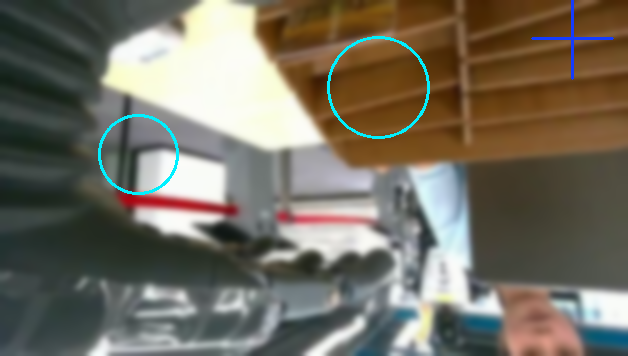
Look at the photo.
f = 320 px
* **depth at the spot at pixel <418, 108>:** 22.2cm
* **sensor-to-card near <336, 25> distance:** 14.6cm
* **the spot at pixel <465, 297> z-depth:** 187.3cm
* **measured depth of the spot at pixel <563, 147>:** 20.9cm
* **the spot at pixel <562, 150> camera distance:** 20.9cm
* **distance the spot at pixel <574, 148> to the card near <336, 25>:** 17.8cm
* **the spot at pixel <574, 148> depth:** 20.7cm
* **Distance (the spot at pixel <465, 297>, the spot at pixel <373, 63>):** 201.6cm
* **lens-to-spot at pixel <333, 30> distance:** 14.5cm
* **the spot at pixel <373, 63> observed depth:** 21.5cm
